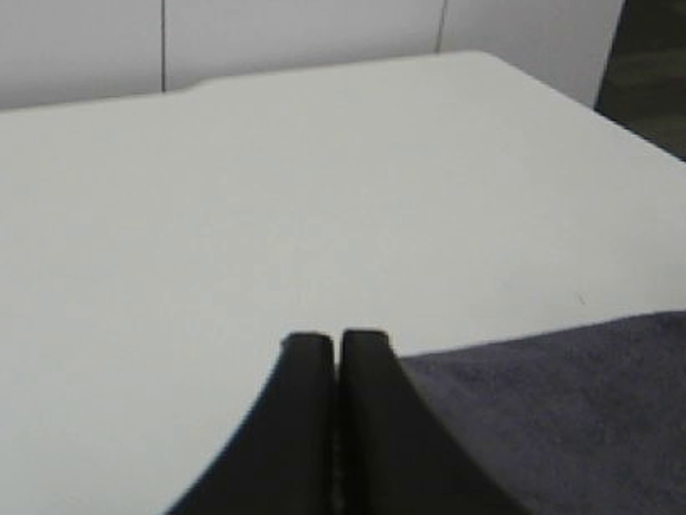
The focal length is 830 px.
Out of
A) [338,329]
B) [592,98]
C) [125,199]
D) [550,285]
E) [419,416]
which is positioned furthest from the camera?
[592,98]

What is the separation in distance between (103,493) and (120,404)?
6.7cm

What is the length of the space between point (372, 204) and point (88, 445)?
0.345 m

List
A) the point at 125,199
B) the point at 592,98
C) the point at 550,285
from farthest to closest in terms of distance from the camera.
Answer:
the point at 592,98
the point at 125,199
the point at 550,285

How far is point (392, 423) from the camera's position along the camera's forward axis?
0.093 meters

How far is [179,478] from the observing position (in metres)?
0.474

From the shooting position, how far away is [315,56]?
1.043 m

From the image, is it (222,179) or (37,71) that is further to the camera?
(37,71)

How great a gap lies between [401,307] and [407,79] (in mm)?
466

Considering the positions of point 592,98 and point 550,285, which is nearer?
point 550,285

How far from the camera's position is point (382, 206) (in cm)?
74.3

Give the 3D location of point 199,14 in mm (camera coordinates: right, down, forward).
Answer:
(-165, -279, 931)

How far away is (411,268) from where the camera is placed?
2.183 ft

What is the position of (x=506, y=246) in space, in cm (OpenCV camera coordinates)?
(13.8, -1.0, 70.4)

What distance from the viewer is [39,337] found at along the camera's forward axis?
559 mm

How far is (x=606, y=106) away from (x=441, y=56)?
169.2 centimetres

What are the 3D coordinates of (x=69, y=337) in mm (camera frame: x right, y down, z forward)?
(-182, 53, 562)

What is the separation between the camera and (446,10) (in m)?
1.114

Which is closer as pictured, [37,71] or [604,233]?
[604,233]

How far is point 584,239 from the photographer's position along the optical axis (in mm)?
725

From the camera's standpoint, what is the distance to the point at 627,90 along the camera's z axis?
2.758 meters

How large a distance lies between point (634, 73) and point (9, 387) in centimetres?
277.6

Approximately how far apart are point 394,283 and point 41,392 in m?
0.265
